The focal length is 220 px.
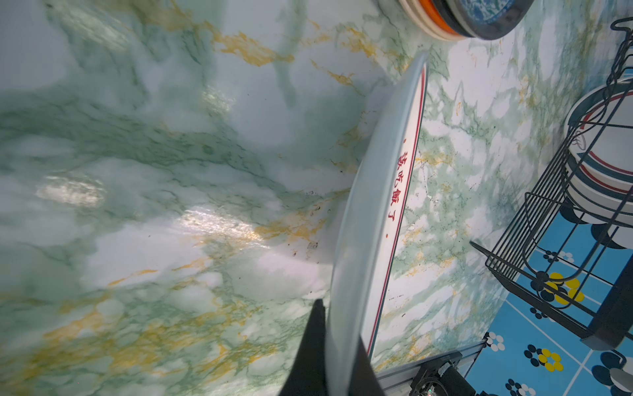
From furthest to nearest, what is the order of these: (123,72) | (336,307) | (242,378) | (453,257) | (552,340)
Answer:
(552,340), (453,257), (242,378), (123,72), (336,307)

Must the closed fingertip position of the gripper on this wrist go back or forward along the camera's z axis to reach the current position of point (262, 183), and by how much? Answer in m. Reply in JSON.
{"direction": "forward", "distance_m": 0.038}

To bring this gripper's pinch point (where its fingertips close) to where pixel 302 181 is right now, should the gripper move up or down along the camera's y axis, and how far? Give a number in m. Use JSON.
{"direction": "up", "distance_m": 0.054}

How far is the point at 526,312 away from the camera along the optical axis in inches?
24.93

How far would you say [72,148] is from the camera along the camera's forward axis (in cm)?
8.7

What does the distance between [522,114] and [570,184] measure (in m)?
0.280

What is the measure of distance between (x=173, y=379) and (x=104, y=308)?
71 mm

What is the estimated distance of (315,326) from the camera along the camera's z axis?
77 mm

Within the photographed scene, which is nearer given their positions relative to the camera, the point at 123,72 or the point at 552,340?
the point at 123,72

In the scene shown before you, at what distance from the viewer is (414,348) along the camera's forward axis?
0.375 meters

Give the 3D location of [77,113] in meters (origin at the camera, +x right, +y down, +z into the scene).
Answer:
(-0.096, -0.026, 0.085)

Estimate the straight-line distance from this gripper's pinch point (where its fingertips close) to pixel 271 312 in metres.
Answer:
0.099

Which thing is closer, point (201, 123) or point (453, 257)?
point (201, 123)

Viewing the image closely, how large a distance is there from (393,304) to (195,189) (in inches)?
10.38

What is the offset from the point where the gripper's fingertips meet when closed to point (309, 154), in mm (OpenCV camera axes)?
(-11, -69, 48)

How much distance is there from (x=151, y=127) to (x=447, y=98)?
0.218 metres

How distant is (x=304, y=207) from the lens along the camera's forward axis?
0.155m

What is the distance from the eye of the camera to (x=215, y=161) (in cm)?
11.6

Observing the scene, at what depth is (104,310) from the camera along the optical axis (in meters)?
0.112

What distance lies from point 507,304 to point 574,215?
0.995 feet

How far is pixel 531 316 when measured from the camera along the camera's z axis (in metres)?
0.625

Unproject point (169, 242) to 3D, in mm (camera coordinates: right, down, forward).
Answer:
(-84, 28, 117)

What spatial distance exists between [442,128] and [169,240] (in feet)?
0.746

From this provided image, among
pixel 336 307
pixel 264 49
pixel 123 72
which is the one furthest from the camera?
pixel 264 49

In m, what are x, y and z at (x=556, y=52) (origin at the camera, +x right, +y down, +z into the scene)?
(0.298, -0.162, 0.286)

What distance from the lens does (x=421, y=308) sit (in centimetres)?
33.3

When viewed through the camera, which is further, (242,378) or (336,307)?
(242,378)
